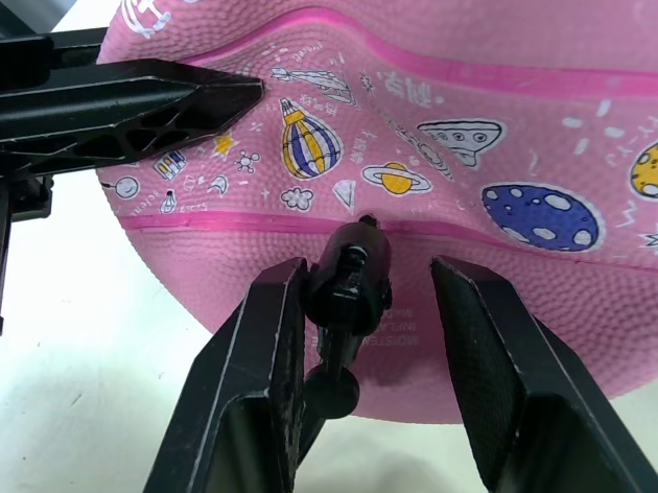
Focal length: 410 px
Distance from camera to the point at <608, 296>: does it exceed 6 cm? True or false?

true

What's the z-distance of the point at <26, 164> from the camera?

roughly 10.7 cm

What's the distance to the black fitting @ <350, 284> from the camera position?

roughly 8.7 cm

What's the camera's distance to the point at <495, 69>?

roughly 7.2 cm

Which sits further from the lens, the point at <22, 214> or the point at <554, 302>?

the point at <22, 214>

